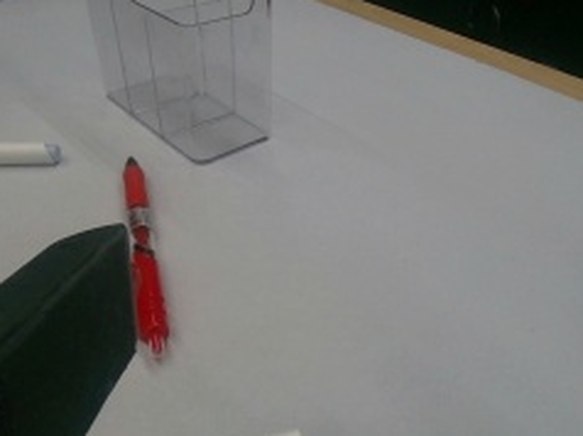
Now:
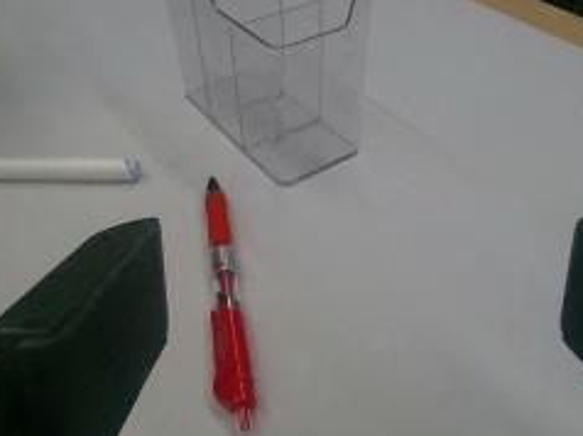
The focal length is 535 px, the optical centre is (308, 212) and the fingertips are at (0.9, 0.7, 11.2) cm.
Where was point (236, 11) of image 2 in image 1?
[151, 3]
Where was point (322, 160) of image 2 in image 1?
[235, 143]
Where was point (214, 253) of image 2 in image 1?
[130, 214]
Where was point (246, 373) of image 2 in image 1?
[158, 306]
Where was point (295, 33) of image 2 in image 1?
[204, 15]
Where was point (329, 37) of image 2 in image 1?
[236, 21]
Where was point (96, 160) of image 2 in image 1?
[15, 144]
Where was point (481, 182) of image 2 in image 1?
[385, 161]
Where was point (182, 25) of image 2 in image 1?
[102, 29]
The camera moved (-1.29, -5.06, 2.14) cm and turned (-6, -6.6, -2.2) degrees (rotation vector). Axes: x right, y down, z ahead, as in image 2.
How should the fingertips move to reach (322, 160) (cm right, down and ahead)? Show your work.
In image 1: (235, 143)
Lens distortion: small
With the camera's turn undone = (235, 143) rotated by (6, 6.6, 2.2) degrees = (300, 84)
Parallax in y = 84 - 160 = -76 px
Pixels from centre = 84 - 212 = -128 px
Depth = (focal length * move down - pixels from centre * move ahead) / parallax = (535 * (-5.06) - (-128) * 2.14) / (-76) = (-2707.1 - (-273.92)) / (-76) = -2433.18 / (-76) = 32.0 cm
Right of the camera = (x - centre x) * depth / focal length = (322 - 308) * 32.0 / 535 = 0.8 cm
Down from the camera = (y - centre y) * depth / focal length = (160 - 212) * 32.0 / 535 = -3.1 cm
Offset = (right, down, depth) - fingertips = (0.8, -3.1, 32.0) - (0.9, 0.7, 11.2) = (-0.1, -3.8, 20.8) cm
Between the fingers? no
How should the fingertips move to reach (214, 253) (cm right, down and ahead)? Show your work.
In image 1: (130, 214)
Lens distortion: small
With the camera's turn undone = (130, 214) rotated by (6, 6.6, 2.2) degrees = (197, 153)
Parallax in y = 153 - 253 = -100 px
Pixels from centre = 153 - 212 = -59 px
Depth = (focal length * move down - pixels from centre * move ahead) / parallax = (535 * (-5.06) - (-59) * 2.14) / (-100) = (-2707.1 - (-126.26)) / (-100) = -2580.84 / (-100) = 25.8 cm
Right of the camera = (x - centre x) * depth / focal length = (214 - 308) * 25.8 / 535 = -4.5 cm
Down from the camera = (y - centre y) * depth / focal length = (253 - 212) * 25.8 / 535 = 2.0 cm
Offset = (right, down, depth) - fingertips = (-4.5, 2.0, 25.8) - (0.9, 0.7, 11.2) = (-5.4, 1.3, 14.6) cm
Between the fingers? no
